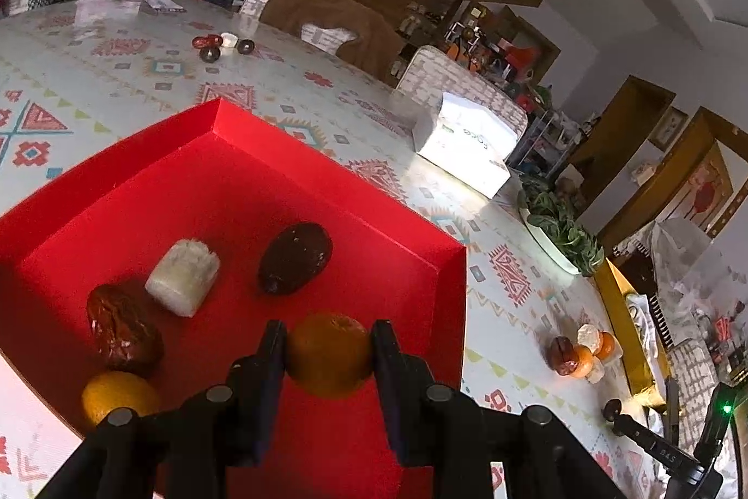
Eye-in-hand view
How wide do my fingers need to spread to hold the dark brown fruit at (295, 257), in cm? The dark brown fruit at (295, 257): about 3.1cm.
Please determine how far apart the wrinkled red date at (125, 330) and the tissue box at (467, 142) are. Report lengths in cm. I get 43.3cm.
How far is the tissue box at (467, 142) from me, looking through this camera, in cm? Somewhere near 40.9cm.
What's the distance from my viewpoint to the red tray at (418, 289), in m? Looks like 0.240m.
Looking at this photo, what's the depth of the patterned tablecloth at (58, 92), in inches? Looks like 8.3in.
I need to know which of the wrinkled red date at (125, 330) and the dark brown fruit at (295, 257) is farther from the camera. The dark brown fruit, I'd say.
